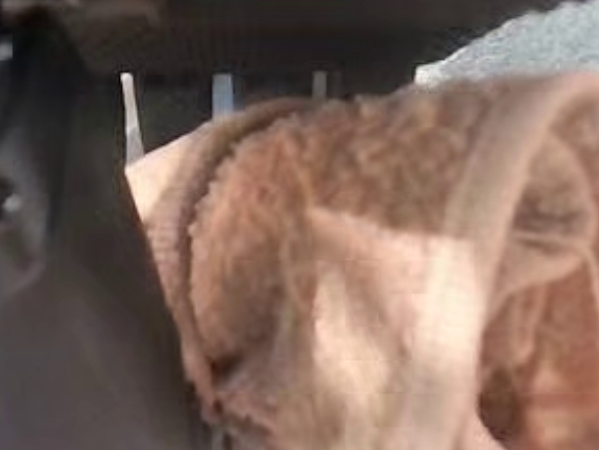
Euclidean pixel x=90, y=73–pixel x=142, y=269 (inches):
0.8
pixel x=277, y=61 depth (from camera) (inches):
2.6
viewer distance to pixel x=396, y=188 (inches):
2.8
est. distance pixel x=129, y=234 to pixel x=396, y=188 (inches):
1.1
